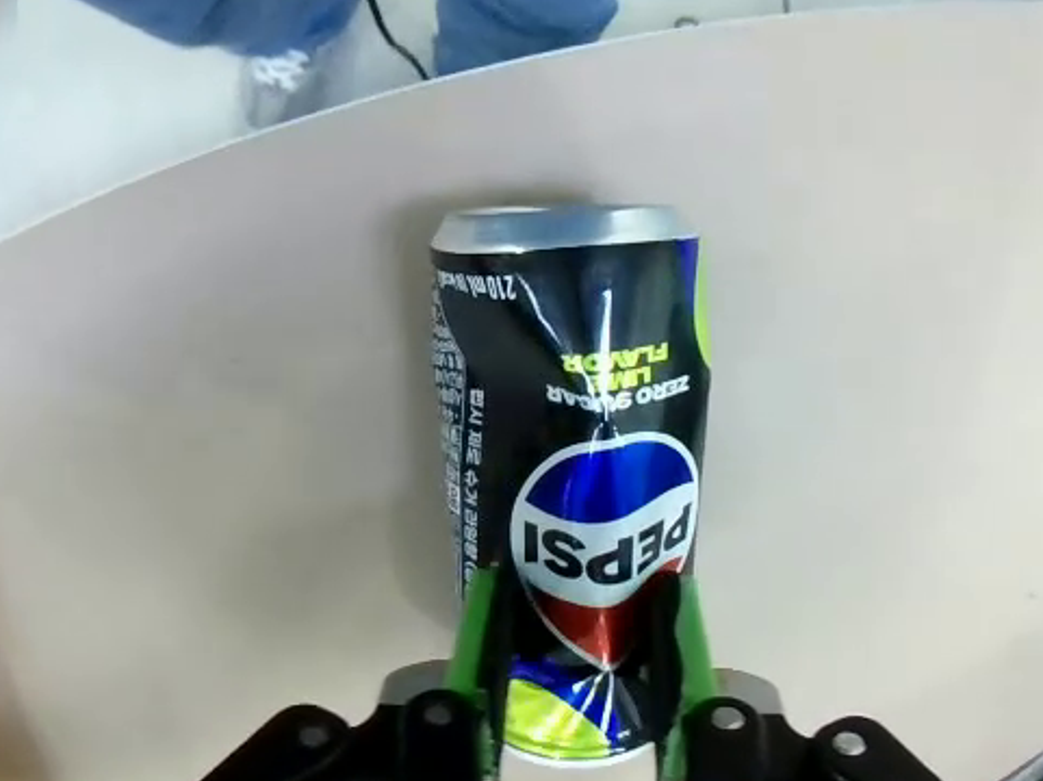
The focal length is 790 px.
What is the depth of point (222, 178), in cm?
16.0
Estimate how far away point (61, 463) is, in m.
0.17
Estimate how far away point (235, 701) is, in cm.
19.2
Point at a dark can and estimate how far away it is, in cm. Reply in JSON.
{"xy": [571, 324], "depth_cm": 13.3}
